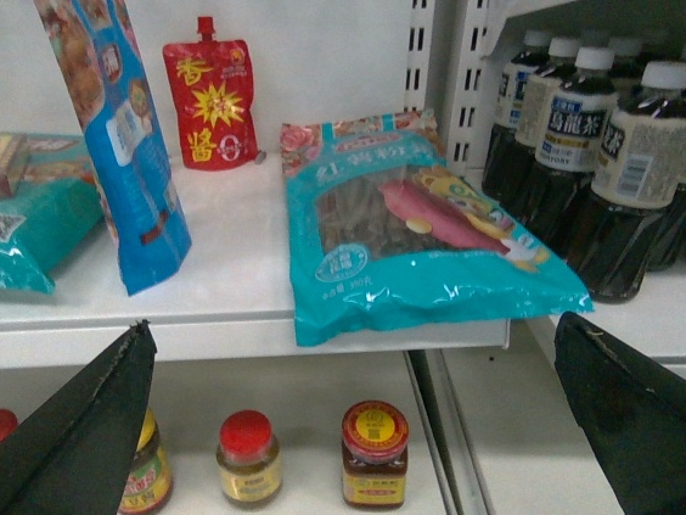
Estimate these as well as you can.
how much further does the gripper need to advance to be level with the teal plastic noodle bag located at 412,229
In inches, please.
Answer:
Still 10.1 inches.
Side of the teal plastic noodle bag located at 412,229 with respect to the end effector: left or right?
Answer:
Easy: right.
